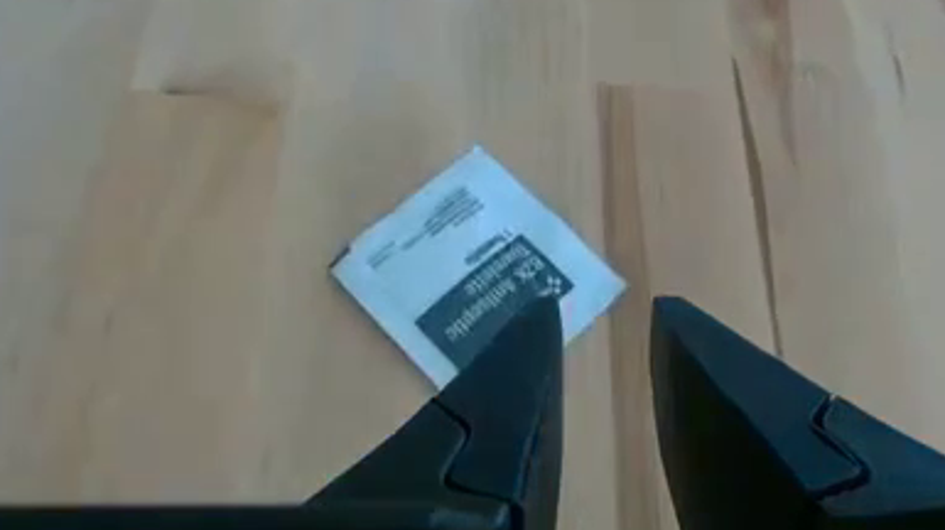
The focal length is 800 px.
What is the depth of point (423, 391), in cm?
19.0
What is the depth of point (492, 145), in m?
0.224
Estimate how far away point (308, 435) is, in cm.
18.1
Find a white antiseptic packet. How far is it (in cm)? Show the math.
Position in the image: (472, 249)
Edges: (403, 347), (549, 208)
Size in pixels = √((549 − 403)² + (347 − 208)²) = 202 px
True size ≈ 5.3 cm
Distance = focal length × true size ÷ size in pixels = 800 × 5.3 ÷ 202 = 21.0 cm
